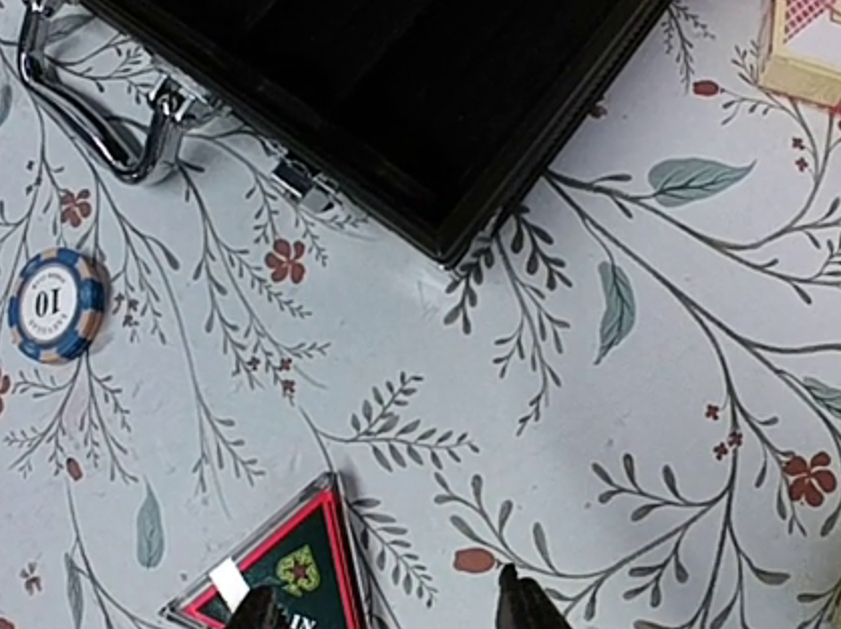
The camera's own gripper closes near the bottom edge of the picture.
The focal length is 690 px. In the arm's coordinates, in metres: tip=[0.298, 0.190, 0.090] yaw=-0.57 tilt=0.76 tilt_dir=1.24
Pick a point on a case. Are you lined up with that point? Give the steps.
Case: at (417, 29)
Going straight down, the gripper lands at: (460, 544)
Offset right in the image: about -0.003 m
Offset up in the image: about 0.144 m
Image right, in the arm's axes = (cos(yaw), sin(yaw)) = (cos(-0.57), sin(-0.57)) = (0.842, -0.540)
Image up, in the arm's axes = (-sin(yaw), cos(yaw)) = (0.540, 0.842)
Move = offset right * image right + offset up * image up = -0.003 * (0.842, -0.540) + 0.144 * (0.540, 0.842) = (0.075, 0.123) m
Goal = tip + move = (0.298, 0.190) + (0.075, 0.123) = (0.373, 0.313) m
Distance to move = sqrt(0.075^2 + 0.123^2) = 0.144 m
Lined up (within 0.02 m)? 0.144 >= 0.02, so no
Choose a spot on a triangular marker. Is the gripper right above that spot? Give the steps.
Triangular marker: at (296, 555)
Going straight down, the gripper lands at: (460, 544)
Offset right in the image: about -0.044 m
Offset up in the image: about -0.003 m
Image right, in the arm's axes = (cos(yaw), sin(yaw)) = (cos(-0.57), sin(-0.57)) = (0.842, -0.540)
Image up, in the arm's axes = (-sin(yaw), cos(yaw)) = (0.540, 0.842)
Move = offset right * image right + offset up * image up = -0.044 * (0.842, -0.540) + (-0.003) * (0.540, 0.842) = (-0.039, 0.021) m
Goal = tip + move = (0.298, 0.190) + (-0.039, 0.021) = (0.259, 0.211) m
Distance to move = sqrt((-0.039)^2 + 0.021^2) = 0.044 m
Lined up (within 0.02 m)? 0.044 >= 0.02, so no
